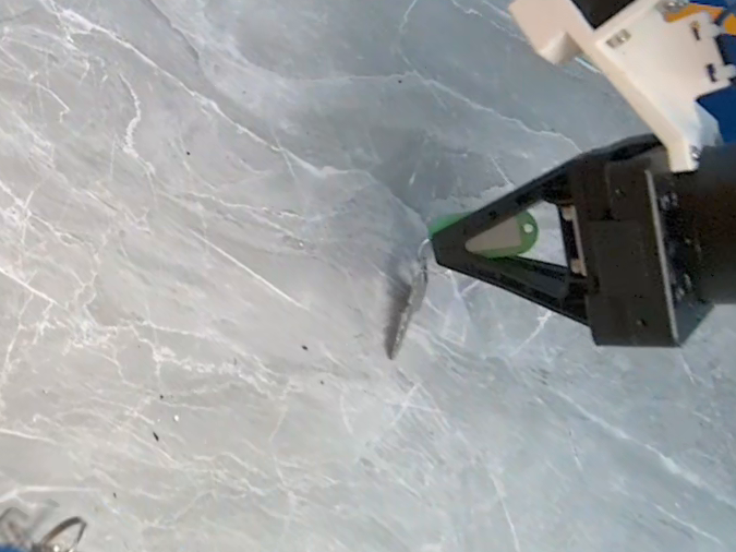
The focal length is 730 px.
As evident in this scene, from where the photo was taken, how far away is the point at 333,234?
389 mm

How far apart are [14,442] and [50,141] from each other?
120 mm

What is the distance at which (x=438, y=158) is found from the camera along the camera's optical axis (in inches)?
18.84

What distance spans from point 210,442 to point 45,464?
72 millimetres

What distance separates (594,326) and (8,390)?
226 mm

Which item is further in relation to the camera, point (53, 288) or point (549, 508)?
point (549, 508)

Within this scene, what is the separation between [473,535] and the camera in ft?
1.256

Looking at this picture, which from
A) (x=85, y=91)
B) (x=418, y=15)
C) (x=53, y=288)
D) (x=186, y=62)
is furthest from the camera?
(x=418, y=15)

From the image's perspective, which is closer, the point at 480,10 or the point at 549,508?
the point at 549,508

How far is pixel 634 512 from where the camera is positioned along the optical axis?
47.5 cm

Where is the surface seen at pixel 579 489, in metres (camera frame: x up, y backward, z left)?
(-0.100, -0.451, -0.095)

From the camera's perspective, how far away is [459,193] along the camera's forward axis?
18.87 inches

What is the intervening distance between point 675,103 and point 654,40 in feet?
0.077

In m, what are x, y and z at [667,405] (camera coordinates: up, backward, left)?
(-0.069, -0.542, -0.160)

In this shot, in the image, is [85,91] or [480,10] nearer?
[85,91]

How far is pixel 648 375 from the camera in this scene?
0.541m

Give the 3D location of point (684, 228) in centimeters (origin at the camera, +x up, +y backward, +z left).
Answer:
(1.8, -33.5, -10.6)

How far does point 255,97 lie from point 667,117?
0.559 feet

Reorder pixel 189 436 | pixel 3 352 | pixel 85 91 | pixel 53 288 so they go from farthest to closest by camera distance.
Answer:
pixel 85 91
pixel 189 436
pixel 53 288
pixel 3 352

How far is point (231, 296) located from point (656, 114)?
173mm

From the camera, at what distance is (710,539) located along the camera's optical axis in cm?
51.6

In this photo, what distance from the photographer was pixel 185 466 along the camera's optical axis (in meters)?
0.282

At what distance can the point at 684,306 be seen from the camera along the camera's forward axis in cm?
33.4
